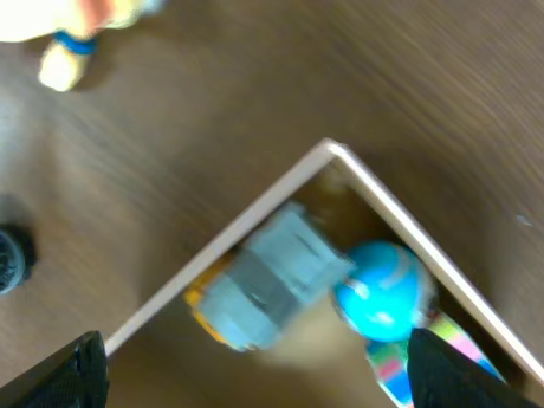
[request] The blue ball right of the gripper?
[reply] Yes.
